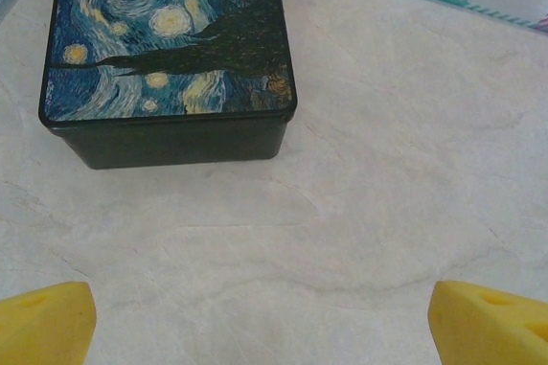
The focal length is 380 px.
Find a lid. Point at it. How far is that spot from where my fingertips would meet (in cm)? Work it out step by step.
Where the fingertips would meet: pixel (262, 301), depth: about 9.3 cm
Lid: pixel (170, 26), depth: about 28.6 cm
Forward = object depth - fingertip depth = 28.6 - 9.3 = 19.3 cm
Right of the fingertips: about -6.9 cm
Down from the fingertips: about -13.7 cm
Total distance = sqrt(forward^2 + right^2 + down^2) = sqrt(19.3^2 + (-6.9)^2 + (-13.7)^2) = 24.7 cm
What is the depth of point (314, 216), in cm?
32.7
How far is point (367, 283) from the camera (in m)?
0.31
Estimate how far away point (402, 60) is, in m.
0.40
